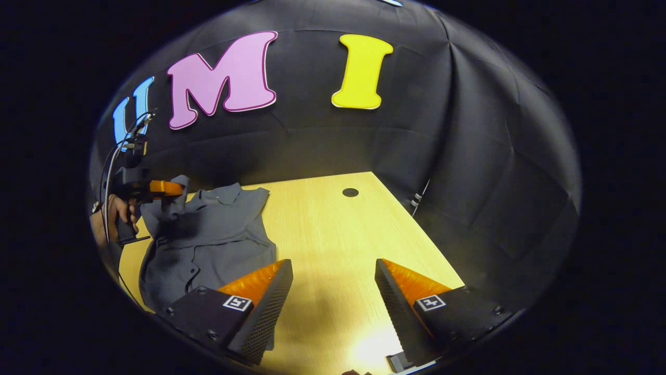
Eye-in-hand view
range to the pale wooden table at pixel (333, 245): 0.371 m
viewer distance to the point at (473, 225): 0.429 m
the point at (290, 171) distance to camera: 0.605 m
